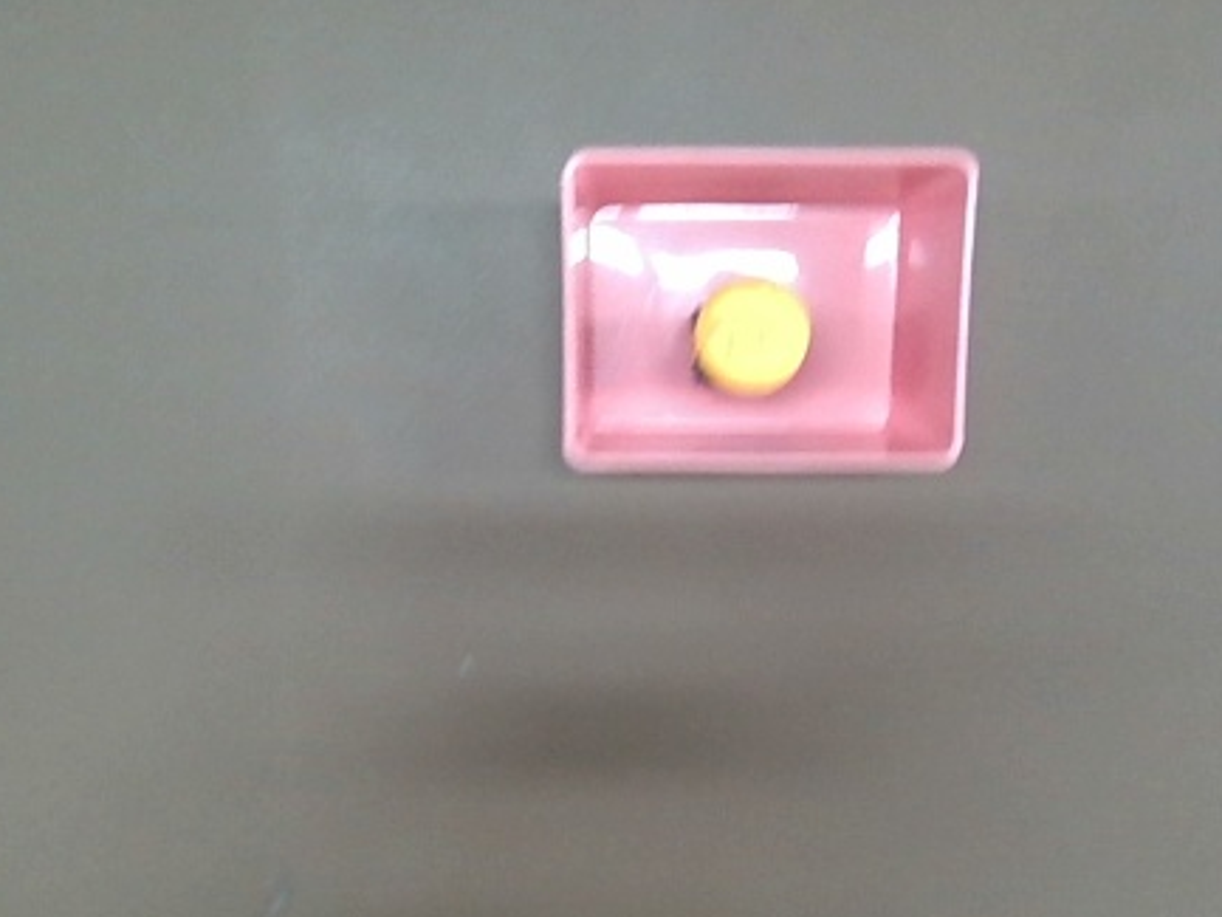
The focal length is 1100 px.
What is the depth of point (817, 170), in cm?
38.8
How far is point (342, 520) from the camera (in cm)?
47.0
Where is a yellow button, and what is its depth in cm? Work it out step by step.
Pixel: (754, 337)
Endpoints: (694, 331), (809, 343)
Size in the image = sqrt((809 - 694)**2 + (343 - 331)**2) = 116 px
Actual size ~ 3.9 cm
Depth = focal length * actual size / size in the image = 1100 * 3.9 / 116 = 37.0 cm
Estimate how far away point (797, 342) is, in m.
0.372
